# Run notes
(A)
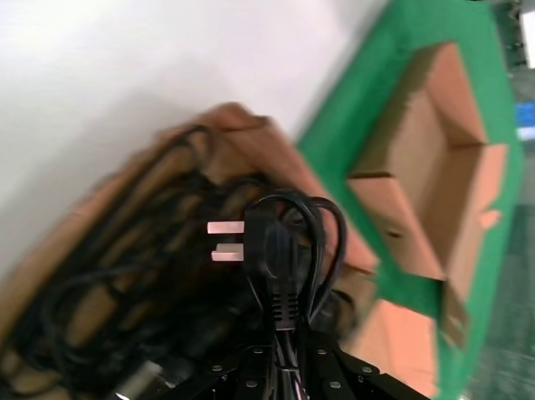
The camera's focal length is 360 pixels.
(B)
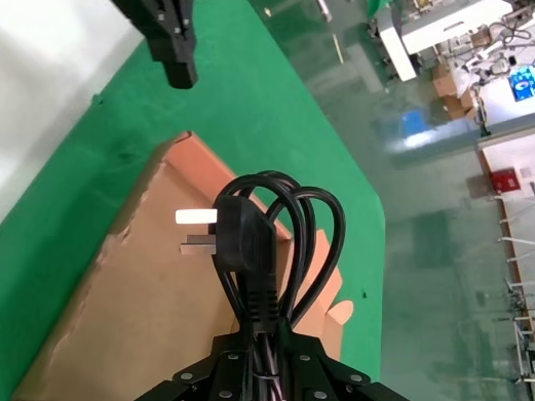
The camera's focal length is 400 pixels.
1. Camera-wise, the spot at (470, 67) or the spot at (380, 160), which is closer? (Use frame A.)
spot at (380, 160)
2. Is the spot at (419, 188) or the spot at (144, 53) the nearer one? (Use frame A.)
spot at (144, 53)
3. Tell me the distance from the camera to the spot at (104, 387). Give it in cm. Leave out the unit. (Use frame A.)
19.2
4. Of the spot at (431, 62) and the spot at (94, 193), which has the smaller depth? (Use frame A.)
spot at (94, 193)
